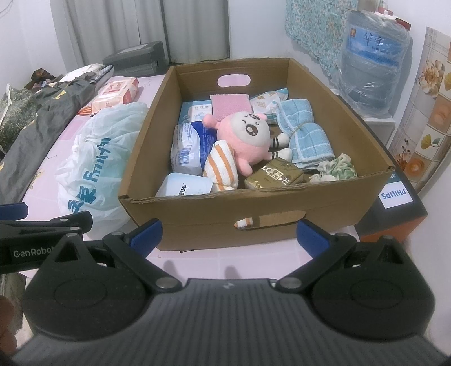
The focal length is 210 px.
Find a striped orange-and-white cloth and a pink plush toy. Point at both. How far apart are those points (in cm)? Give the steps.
Striped orange-and-white cloth: pixel (221, 166), depth ≈ 27.6 cm
Pink plush toy: pixel (248, 138), depth ≈ 30.9 cm
Offset in the image plane ≈ 5.8 cm
Depth offset = 30.9 - 27.6 = 3.3 cm
Straight-line distance = √(offset in the image plane² + depth offset²) = √(5.8² + 3.3²) = 6.7 cm
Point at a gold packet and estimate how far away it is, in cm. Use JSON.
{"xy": [273, 176], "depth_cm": 30.1}
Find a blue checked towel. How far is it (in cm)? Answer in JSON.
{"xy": [305, 135], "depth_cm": 33.4}
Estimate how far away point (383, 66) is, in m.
0.503
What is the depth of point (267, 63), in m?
0.435
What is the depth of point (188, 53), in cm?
215.6
